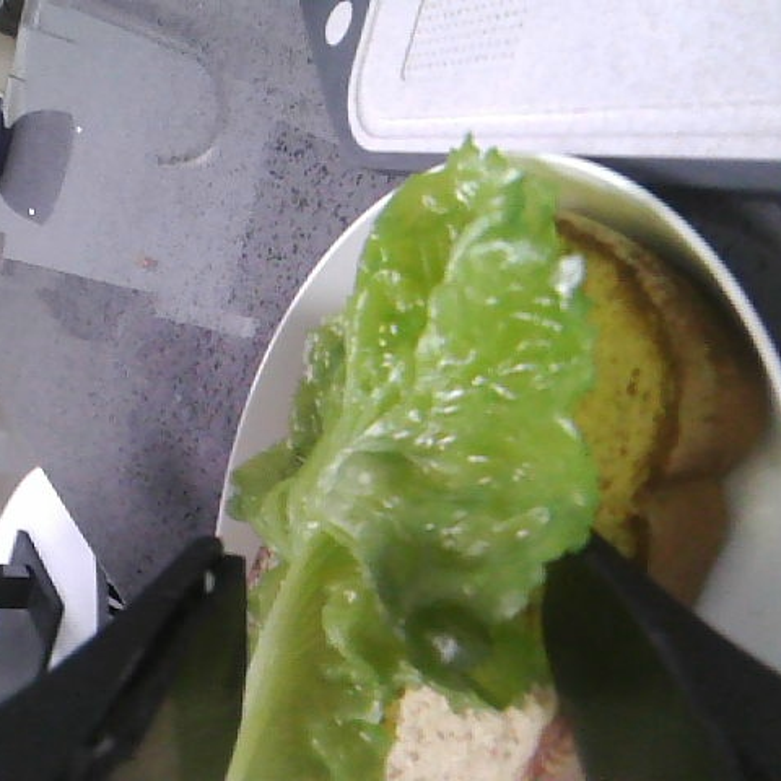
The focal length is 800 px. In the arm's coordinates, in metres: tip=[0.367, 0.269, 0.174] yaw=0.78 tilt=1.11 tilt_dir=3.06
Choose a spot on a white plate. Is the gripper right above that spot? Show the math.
White plate: at (767, 597)
Going straight down, the gripper lands at: (394, 591)
Gap right in the picture ≈ 0.026 m
Gap up in the picture ≈ -0.001 m
Picture right, in the arm's axes = (cos(yaw), sin(yaw)) = (cos(0.78), sin(0.78)) = (0.711, 0.703)
Picture up, in the arm's axes = (-sin(yaw), cos(yaw)) = (-0.703, 0.711)
Move = gap right · picture right + gap up · picture up = 0.026 · (0.711, 0.703) + (-0.001) · (-0.703, 0.711) = (0.019, 0.018) m
Goal = tip + move = (0.367, 0.269) + (0.019, 0.018) = (0.386, 0.287) m
Distance to move = √(0.019² + 0.018²) = 0.026 m
Lined up (within 0.02 m)? 0.026 ≥ 0.02, so no
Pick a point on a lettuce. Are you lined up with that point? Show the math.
Lettuce: at (431, 475)
Going straight down, the gripper lands at: (394, 591)
Gap right in the picture ≈ 0.014 m
Gap up in the picture ≈ 0.013 m
Picture right, in the arm's axes = (cos(yaw), sin(yaw)) = (cos(0.78), sin(0.78)) = (0.711, 0.703)
Picture up, in the arm's axes = (-sin(yaw), cos(yaw)) = (-0.703, 0.711)
Move = gap right · picture right + gap up · picture up = 0.014 · (0.711, 0.703) + 0.013 · (-0.703, 0.711) = (0.001, 0.019) m
Goal = tip + move = (0.367, 0.269) + (0.001, 0.019) = (0.368, 0.288) m
Distance to move = √(0.001² + 0.019²) = 0.019 m
Lined up (within 0.02 m)? 0.019 < 0.02, so yes
